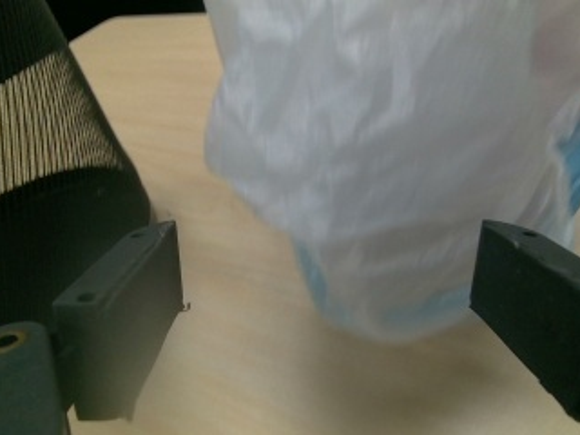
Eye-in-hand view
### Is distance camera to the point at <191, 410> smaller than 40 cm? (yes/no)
yes

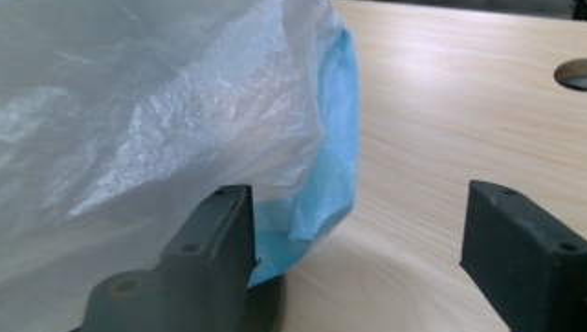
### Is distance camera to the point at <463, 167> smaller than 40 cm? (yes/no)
yes

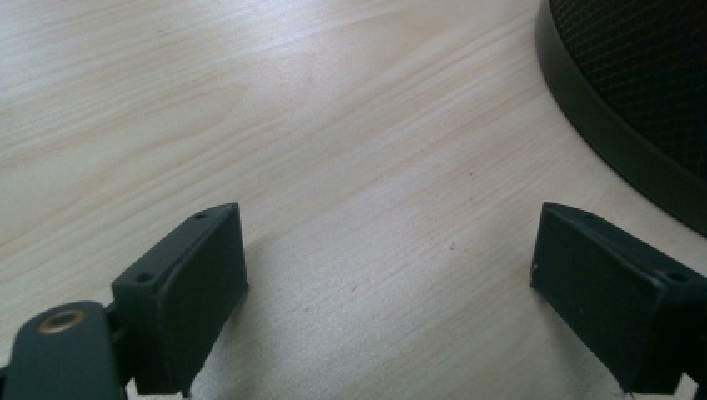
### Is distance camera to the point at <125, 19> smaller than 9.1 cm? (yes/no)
no

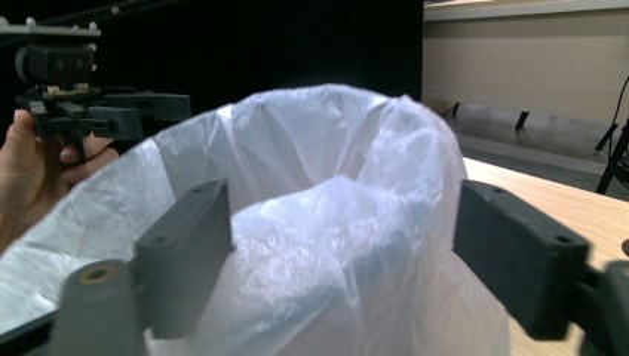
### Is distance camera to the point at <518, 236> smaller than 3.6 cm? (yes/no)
no

